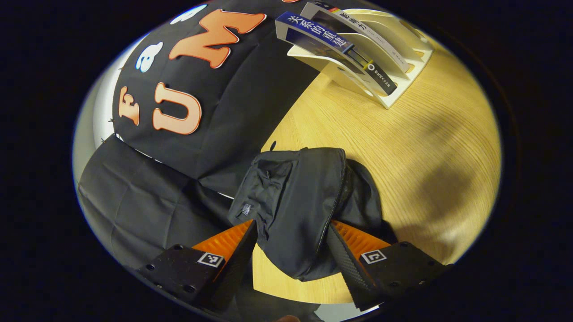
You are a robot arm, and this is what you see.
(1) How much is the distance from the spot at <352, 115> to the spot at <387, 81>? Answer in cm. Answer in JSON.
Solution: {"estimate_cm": 12.7}
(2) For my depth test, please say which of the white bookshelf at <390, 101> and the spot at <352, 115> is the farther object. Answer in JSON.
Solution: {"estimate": "spot at <352, 115>"}
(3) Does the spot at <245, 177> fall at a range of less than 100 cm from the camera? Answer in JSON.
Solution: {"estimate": true}
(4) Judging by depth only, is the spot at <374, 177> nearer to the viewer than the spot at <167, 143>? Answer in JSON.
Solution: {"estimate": true}
